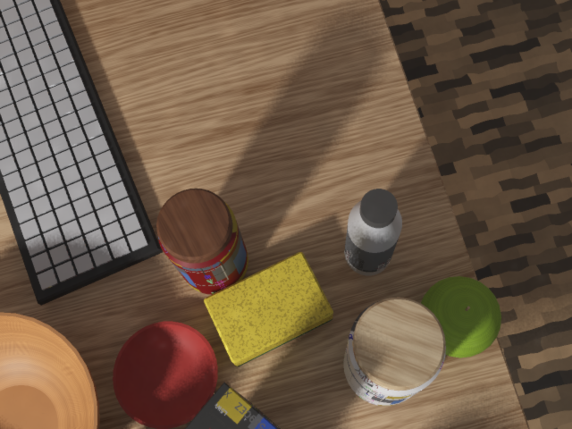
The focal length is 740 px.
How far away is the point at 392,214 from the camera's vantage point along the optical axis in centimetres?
59.7

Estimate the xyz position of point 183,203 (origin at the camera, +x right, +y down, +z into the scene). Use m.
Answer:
(-0.086, -0.009, 0.621)

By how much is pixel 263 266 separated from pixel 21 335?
0.776 ft

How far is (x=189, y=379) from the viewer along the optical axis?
2.309ft

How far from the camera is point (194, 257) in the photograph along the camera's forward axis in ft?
1.991

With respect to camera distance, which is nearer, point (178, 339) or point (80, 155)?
point (178, 339)

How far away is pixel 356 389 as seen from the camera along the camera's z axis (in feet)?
2.170

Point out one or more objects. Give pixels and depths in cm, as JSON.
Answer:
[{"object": "sponge", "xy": [268, 308], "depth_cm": 69.2}, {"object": "bowl", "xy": [164, 374], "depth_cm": 70.6}]

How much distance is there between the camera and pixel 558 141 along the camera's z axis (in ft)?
5.085

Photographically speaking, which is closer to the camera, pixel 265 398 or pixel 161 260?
pixel 265 398

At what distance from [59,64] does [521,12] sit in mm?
1182

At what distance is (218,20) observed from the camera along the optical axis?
82.9 centimetres

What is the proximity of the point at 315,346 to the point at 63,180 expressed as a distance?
1.008ft

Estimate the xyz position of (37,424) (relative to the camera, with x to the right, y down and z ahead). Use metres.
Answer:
(-0.234, 0.197, 0.697)

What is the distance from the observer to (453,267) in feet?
2.395

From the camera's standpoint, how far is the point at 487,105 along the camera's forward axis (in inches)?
62.29

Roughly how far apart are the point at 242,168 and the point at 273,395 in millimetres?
233

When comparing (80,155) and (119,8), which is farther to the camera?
(119,8)
